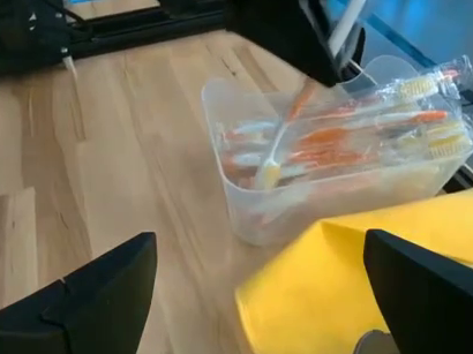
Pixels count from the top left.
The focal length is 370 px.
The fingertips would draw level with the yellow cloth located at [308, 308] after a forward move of 0.11 m.
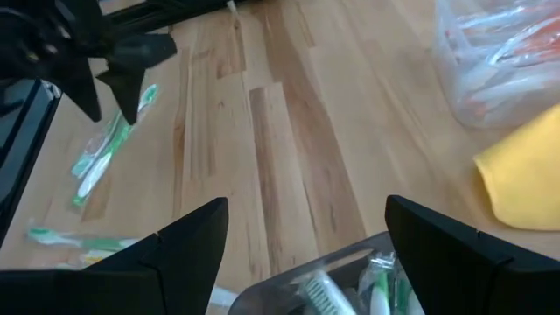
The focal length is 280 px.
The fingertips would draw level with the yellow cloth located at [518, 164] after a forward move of 0.10 m.
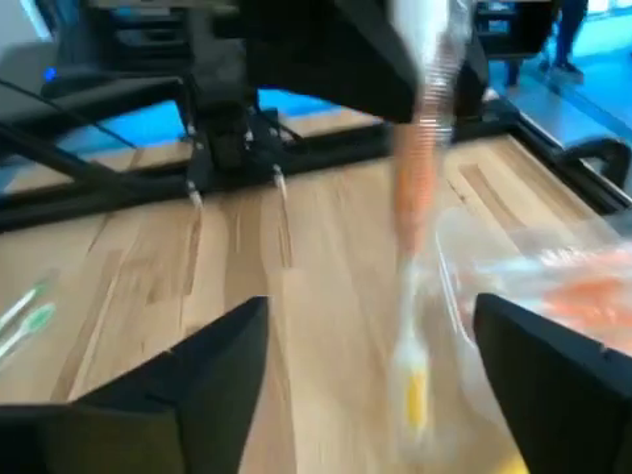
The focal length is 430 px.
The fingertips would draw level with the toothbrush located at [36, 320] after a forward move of 0.25 m.
